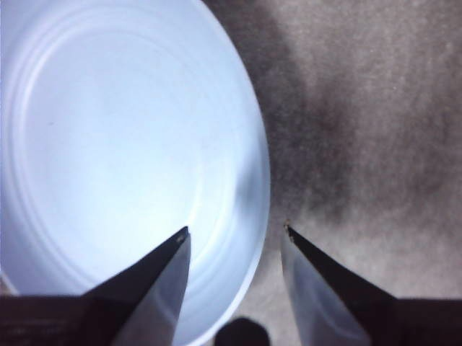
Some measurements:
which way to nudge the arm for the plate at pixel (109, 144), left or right Left.
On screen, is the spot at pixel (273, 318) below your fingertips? Yes.
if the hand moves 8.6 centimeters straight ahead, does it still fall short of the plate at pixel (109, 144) No.
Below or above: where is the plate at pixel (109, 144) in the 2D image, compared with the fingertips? Above.
